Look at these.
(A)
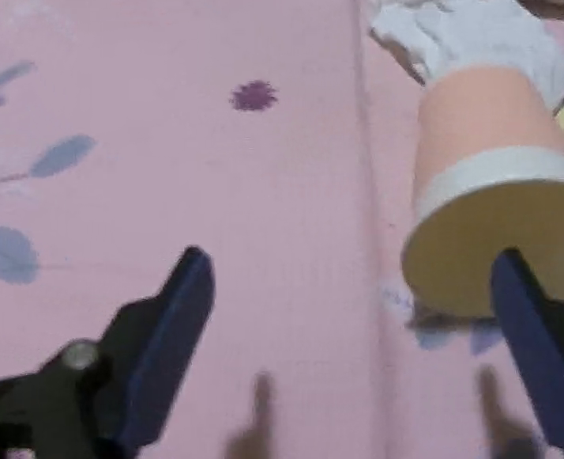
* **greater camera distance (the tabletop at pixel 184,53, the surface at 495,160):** the tabletop at pixel 184,53
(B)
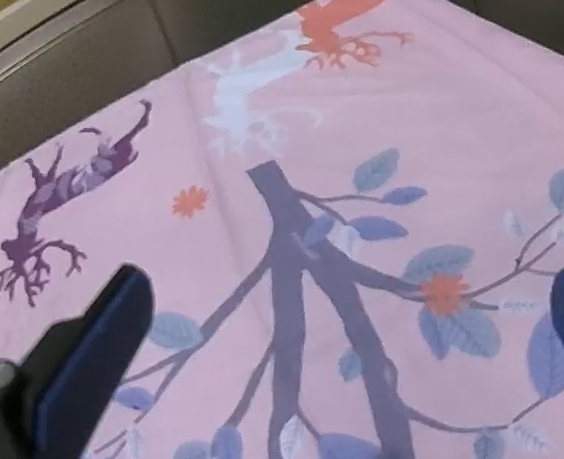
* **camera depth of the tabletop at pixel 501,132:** 318 mm
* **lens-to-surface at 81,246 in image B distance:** 378 mm
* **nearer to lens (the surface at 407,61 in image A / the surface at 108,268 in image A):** the surface at 108,268 in image A
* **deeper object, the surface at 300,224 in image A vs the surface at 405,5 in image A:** the surface at 405,5 in image A
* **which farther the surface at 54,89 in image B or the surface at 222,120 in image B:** the surface at 54,89 in image B
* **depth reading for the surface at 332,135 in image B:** 371 mm
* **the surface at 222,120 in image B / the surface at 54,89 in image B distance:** 434 mm
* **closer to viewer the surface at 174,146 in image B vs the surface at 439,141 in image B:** the surface at 439,141 in image B
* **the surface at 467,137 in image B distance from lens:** 327 mm
